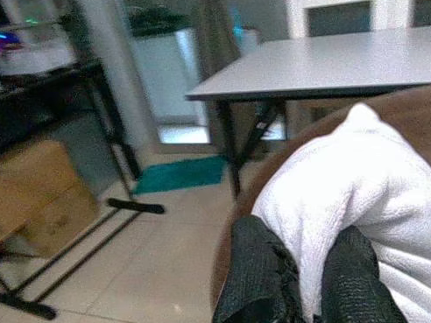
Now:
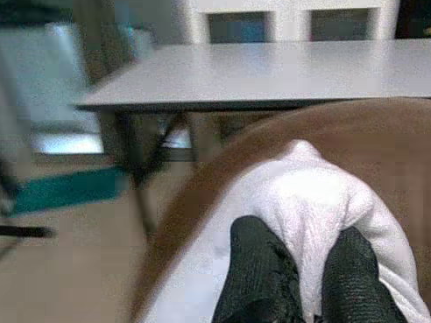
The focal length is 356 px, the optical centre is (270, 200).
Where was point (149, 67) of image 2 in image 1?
[250, 62]
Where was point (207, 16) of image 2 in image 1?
[308, 10]
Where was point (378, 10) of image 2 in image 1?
out of view
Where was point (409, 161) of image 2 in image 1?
out of view
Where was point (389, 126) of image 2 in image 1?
out of view
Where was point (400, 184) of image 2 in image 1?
out of view
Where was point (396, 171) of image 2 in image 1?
out of view
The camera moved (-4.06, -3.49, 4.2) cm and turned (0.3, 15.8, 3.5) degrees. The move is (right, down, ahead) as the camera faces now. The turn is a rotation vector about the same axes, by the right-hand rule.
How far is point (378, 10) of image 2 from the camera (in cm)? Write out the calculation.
Match in image 1: out of view, so can't triangulate
Depth ≈ 114.9 cm
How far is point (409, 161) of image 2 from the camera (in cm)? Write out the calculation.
Match in image 1: out of view, so can't triangulate
Depth ≈ 56.0 cm
